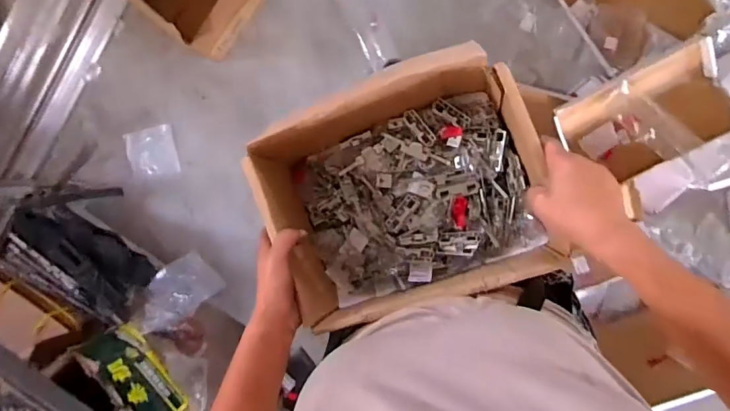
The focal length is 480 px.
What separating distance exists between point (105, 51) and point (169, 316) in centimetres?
91.3

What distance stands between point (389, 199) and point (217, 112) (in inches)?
40.70

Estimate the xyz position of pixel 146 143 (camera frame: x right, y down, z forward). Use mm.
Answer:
(-730, -209, 1604)

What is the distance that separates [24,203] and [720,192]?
2.141 m

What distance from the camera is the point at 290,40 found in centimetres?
147.8

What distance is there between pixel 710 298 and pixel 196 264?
133.2 cm

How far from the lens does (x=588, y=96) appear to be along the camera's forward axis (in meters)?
1.328

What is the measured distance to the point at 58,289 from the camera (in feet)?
5.046

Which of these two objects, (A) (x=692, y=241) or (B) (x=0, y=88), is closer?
(A) (x=692, y=241)

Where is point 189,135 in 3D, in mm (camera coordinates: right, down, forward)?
(-567, -225, 1550)

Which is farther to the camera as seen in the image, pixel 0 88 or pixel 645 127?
pixel 0 88

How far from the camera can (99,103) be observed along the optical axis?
64.81 inches

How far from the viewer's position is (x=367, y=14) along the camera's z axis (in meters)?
1.474

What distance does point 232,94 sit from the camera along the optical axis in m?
1.497

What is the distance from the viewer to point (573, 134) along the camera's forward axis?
136.3cm

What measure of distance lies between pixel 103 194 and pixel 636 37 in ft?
5.770

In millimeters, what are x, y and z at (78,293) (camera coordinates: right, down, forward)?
(-883, 270, 1480)

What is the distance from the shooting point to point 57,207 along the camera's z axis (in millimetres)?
1524

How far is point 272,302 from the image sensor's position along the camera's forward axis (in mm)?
518

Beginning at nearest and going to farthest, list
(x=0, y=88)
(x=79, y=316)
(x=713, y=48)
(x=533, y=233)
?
(x=533, y=233) → (x=713, y=48) → (x=79, y=316) → (x=0, y=88)

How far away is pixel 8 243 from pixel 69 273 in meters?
0.266

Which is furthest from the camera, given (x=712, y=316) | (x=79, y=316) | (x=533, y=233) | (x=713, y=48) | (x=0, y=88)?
(x=0, y=88)
